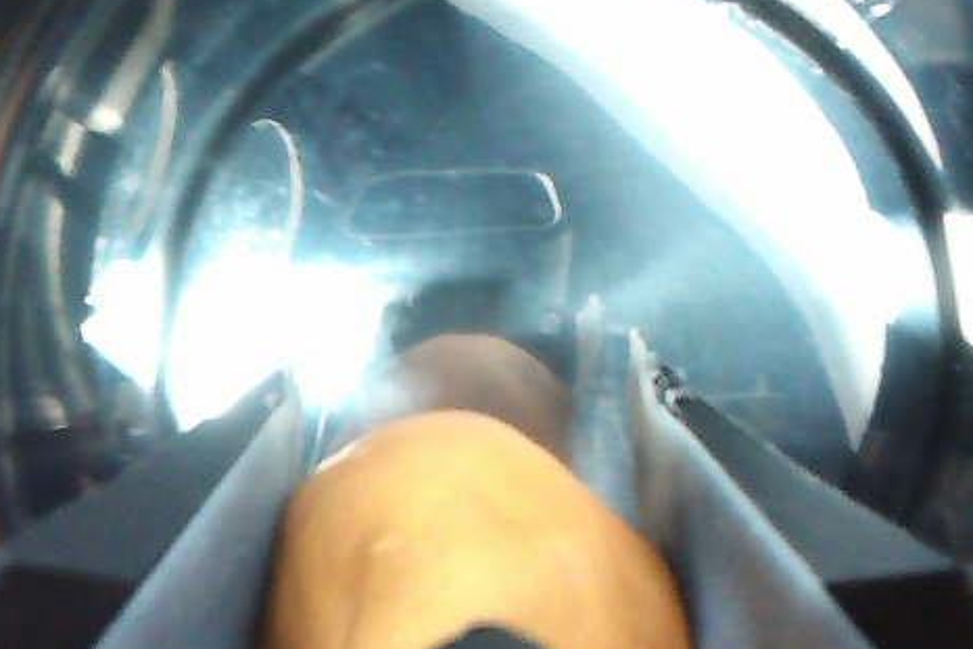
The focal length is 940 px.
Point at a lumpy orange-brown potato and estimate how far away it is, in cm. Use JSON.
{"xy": [443, 529], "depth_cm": 8.4}
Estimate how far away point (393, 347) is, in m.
0.18
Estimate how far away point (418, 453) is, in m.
0.09
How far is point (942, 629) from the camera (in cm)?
7.2
